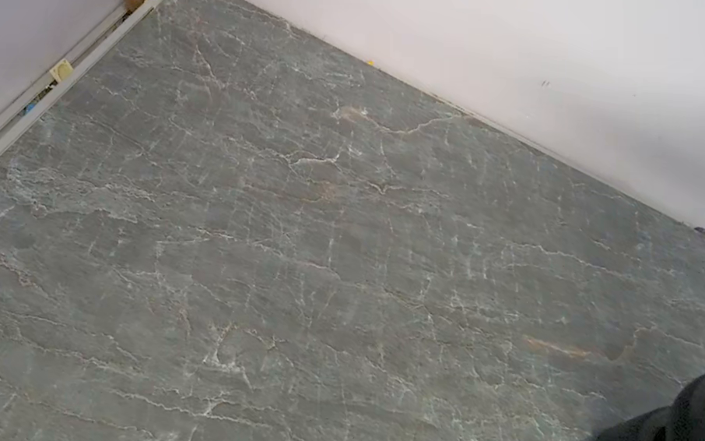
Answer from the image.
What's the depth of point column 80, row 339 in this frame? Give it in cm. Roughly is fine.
Approximately 31 centimetres
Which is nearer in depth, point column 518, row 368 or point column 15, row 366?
Point column 15, row 366
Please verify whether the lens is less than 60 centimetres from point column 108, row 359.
Yes
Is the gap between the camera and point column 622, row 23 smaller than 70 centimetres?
Yes
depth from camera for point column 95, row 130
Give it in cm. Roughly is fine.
Approximately 39 centimetres
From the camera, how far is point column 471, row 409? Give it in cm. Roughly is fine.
Approximately 36 centimetres
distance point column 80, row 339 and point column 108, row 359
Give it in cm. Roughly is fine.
Approximately 2 centimetres
